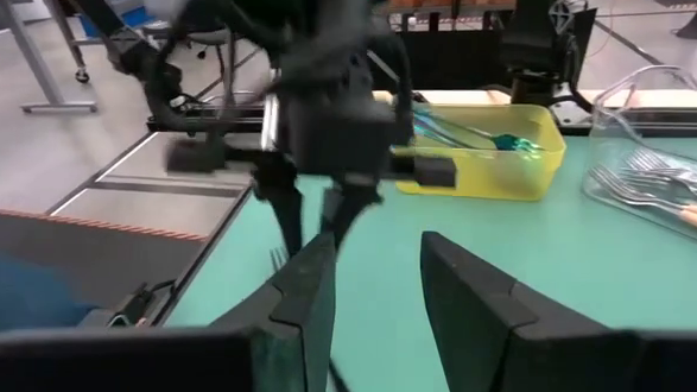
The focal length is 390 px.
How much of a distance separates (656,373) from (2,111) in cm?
428.3

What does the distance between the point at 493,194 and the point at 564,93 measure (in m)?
0.236

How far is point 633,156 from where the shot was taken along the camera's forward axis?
46.7 centimetres

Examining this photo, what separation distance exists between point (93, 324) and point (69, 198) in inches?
85.23

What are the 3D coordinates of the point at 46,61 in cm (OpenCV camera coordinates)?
(-287.8, -128.4, 352.5)

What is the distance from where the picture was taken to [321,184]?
48.6 centimetres

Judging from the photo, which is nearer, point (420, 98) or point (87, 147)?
point (420, 98)

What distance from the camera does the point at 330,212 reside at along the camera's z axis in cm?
25.4

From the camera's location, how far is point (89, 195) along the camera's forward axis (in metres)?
2.023

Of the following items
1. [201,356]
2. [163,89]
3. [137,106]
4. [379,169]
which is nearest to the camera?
[201,356]

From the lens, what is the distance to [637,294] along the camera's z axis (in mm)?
329

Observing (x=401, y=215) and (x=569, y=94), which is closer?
(x=401, y=215)

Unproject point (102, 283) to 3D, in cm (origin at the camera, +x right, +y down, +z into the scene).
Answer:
(-96.2, 34.2, 147.2)

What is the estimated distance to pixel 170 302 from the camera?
349mm

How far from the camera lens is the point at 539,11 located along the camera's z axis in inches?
17.88

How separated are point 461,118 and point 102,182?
222.4 cm

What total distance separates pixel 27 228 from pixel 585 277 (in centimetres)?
227.1

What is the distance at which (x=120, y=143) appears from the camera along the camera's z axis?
2.472 m

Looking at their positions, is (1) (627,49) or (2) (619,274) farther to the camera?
(1) (627,49)

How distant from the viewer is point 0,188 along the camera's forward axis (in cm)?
210.3

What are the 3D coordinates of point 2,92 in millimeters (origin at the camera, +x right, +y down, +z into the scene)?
(-3232, -969, 3449)

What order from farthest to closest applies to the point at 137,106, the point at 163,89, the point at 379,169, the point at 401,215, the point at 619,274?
the point at 137,106 → the point at 163,89 → the point at 401,215 → the point at 619,274 → the point at 379,169

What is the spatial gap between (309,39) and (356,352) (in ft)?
0.751
